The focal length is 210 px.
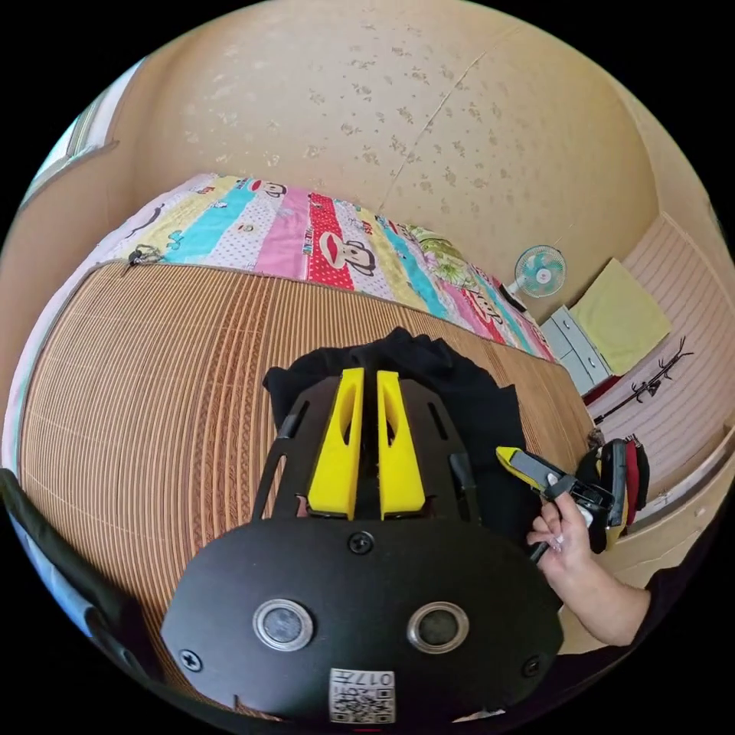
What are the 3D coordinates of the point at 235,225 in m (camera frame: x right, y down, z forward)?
(-0.359, -0.400, 0.421)

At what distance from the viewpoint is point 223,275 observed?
1.028 ft

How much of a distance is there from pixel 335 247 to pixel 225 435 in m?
0.55

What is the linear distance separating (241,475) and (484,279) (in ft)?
4.88

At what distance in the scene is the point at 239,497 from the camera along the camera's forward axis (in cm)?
17.5

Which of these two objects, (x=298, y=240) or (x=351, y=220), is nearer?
(x=298, y=240)

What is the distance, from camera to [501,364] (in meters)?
0.61

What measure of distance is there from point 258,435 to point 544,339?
1625mm

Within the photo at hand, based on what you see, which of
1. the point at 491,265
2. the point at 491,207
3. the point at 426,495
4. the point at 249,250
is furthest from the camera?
the point at 491,265

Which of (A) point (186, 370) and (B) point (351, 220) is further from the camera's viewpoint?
(B) point (351, 220)

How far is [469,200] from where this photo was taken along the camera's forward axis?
0.89 m

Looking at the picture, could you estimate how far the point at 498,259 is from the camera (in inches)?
48.70

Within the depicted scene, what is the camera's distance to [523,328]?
100.2 cm

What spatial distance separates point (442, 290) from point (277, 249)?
0.58 meters

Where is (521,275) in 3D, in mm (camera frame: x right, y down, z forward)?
(989, -657, 1109)

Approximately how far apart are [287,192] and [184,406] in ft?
3.16

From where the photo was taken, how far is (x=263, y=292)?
1.095 feet

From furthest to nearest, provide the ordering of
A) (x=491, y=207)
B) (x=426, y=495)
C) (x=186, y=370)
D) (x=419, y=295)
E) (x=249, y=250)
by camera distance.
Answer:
(x=491, y=207) → (x=419, y=295) → (x=249, y=250) → (x=186, y=370) → (x=426, y=495)

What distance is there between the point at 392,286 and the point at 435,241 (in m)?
0.62

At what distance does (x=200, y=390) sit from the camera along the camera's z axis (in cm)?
20.9

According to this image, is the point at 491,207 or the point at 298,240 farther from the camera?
the point at 491,207

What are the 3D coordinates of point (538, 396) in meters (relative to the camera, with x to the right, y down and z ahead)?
(0.600, 0.074, 0.628)

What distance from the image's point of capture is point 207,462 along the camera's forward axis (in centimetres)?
17.7
